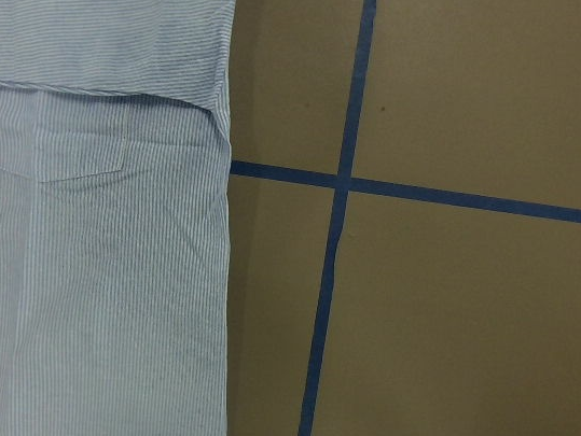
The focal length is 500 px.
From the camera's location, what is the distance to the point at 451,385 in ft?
1.204

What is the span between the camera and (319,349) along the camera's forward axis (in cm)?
36.6

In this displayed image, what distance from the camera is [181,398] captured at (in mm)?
364

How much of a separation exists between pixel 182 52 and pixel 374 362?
0.853 ft

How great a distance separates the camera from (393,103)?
0.360 meters

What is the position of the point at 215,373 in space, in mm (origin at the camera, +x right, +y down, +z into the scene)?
(-55, 113, 362)

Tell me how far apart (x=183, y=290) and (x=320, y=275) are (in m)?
0.099

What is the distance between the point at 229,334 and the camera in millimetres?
366

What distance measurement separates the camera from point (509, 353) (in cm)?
36.6

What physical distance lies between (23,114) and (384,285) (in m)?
0.283

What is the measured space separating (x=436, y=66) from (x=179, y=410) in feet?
1.026

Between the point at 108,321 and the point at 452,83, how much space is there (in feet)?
0.990

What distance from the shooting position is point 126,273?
0.360 m

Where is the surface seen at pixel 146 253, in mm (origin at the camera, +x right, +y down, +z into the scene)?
(-103, 26, 360)

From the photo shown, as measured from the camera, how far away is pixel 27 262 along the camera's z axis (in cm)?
36.0

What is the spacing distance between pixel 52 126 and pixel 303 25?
19.0 centimetres

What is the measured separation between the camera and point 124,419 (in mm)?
366

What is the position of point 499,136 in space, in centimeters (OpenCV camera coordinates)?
(15.3, -6.0, 36.1)
